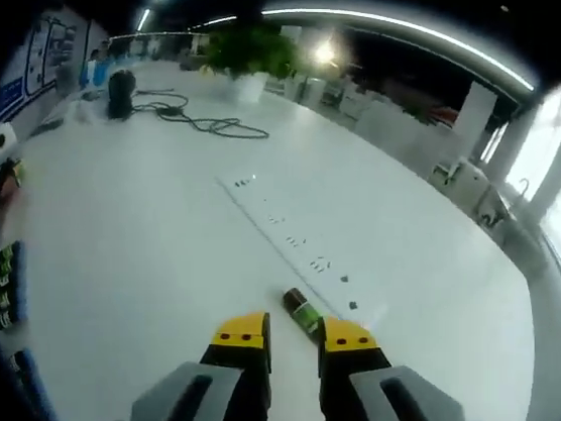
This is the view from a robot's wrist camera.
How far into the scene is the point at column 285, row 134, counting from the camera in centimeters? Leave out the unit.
54.6

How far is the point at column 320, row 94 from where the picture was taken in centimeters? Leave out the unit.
374.7

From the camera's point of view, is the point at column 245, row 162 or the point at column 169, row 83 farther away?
point at column 169, row 83

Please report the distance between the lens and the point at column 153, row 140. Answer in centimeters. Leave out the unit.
37.7

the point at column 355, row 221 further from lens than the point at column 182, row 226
yes

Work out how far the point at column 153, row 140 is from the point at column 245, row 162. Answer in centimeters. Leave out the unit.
21.3

